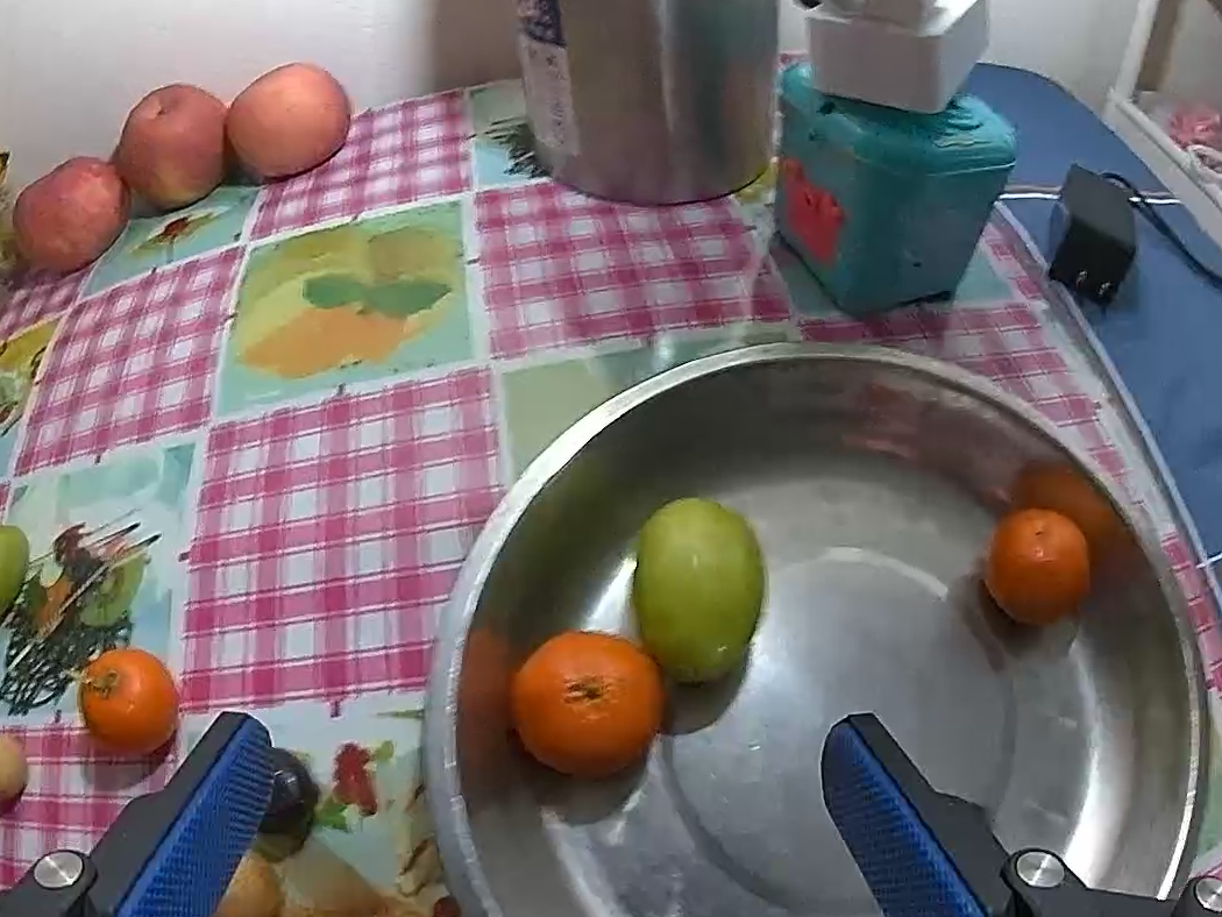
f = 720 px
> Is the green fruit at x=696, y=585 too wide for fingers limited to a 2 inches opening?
no
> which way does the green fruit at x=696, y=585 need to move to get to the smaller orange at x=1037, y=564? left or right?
right
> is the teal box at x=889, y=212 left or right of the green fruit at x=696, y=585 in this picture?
right
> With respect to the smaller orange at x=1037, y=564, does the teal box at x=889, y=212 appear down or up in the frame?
up
